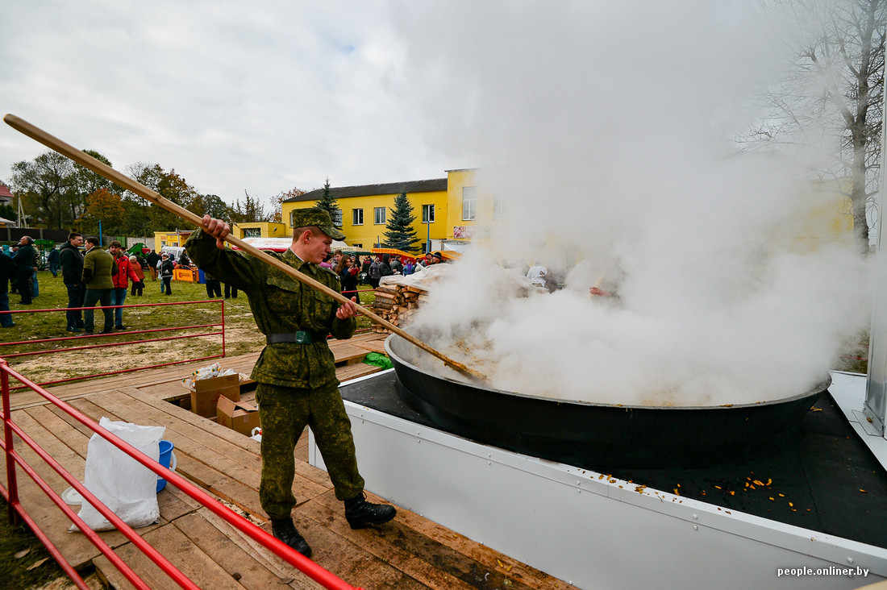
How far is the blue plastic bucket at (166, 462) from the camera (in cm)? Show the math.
Opposite edges: (164, 440), (162, 490)
Actual size ≈ 36.9 cm
Size in the image = √((164 - 162)² + (490 - 440)²) = 50 px
Focal length ≈ 400 px
Depth = focal length × actual size / size in the image = 400 × 36.9 / 50 = 295.2 cm
